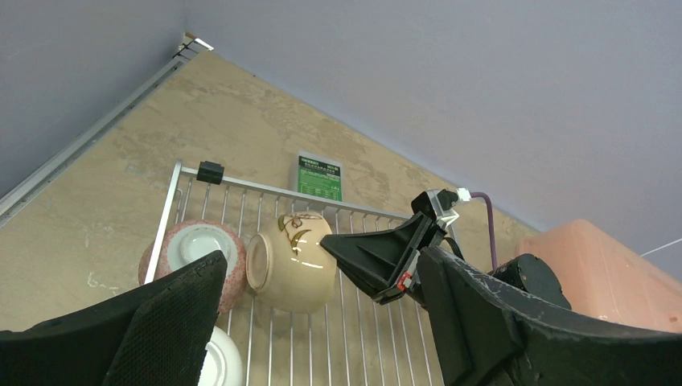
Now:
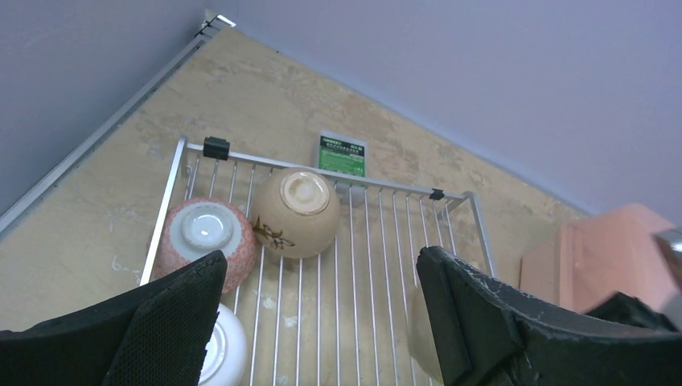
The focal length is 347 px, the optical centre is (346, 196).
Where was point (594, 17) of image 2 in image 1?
[539, 58]
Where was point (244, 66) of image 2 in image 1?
[222, 88]
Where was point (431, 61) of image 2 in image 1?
[400, 90]
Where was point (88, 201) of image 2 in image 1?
[61, 216]
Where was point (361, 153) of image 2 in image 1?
[337, 173]
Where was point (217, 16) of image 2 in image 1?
[195, 39]
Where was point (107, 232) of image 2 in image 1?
[82, 247]
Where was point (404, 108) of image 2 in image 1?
[374, 133]
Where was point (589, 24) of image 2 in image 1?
[535, 64]
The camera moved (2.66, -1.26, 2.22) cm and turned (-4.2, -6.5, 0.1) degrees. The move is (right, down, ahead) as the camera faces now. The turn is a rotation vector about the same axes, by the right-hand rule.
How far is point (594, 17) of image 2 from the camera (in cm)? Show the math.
Match in image 1: (539, 58)
Lens distortion: small
Corrected for the turn = (539, 58) rotated by (4.2, 6.5, -0.1) degrees = (602, 15)
Shift in x = 602 - 594 = 8 px, too small to triangulate
Depth ≈ 51.2 cm
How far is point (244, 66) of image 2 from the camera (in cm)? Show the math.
Match in image 1: (222, 88)
Lens distortion: small
Corrected for the turn = (222, 88) rotated by (4.2, 6.5, -0.1) degrees = (262, 64)
Shift in x = 262 - 244 = 18 px
Pixels from centre = 262 - 346 = -84 px
Depth = (focal length × move right - pixels from centre × move ahead) / shift = (347 × 2.66 - (-84) × 2.22) / 18 = (923.02 - (-186.48)) / 18 = 1109.5 / 18 = 61.6 cm
